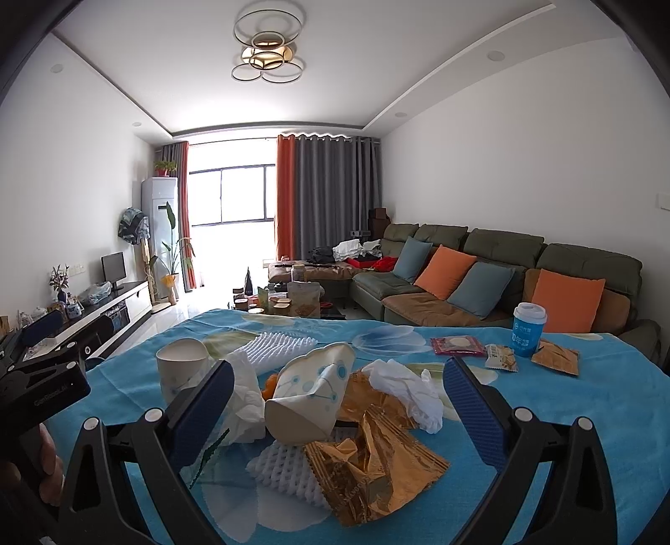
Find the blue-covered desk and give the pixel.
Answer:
(623, 426)

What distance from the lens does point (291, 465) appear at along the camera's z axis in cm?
16.0

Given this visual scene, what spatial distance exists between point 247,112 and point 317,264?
2133 millimetres

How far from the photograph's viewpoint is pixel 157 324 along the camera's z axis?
218.5cm

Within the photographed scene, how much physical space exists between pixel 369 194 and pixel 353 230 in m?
0.62

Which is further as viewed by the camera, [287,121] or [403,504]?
[287,121]

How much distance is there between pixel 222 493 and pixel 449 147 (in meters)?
2.79

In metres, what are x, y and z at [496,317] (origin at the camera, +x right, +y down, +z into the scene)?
(0.899, 0.153, 1.258)

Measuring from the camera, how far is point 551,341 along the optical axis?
34.0 cm

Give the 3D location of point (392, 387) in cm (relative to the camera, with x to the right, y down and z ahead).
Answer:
(4.8, 8.4, 21.3)

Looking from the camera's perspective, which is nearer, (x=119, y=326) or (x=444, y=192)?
(x=119, y=326)

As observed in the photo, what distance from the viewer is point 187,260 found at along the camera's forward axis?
10.408 ft

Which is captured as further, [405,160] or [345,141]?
[345,141]

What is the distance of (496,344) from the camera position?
34.8 cm

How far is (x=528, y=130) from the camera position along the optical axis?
1.17 metres

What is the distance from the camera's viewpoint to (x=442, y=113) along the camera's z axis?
2.07 meters

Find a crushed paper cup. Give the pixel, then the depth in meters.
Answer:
[310, 398], 0.169 meters

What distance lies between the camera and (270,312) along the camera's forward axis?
3.809 feet

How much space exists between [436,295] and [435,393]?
5.416 ft

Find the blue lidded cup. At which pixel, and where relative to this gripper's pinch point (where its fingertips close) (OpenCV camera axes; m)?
(529, 329), offset (0.288, 0.022, 0.179)

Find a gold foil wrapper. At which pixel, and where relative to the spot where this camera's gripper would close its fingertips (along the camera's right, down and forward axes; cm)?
[373, 474], offset (2.0, 7.4, -0.3)
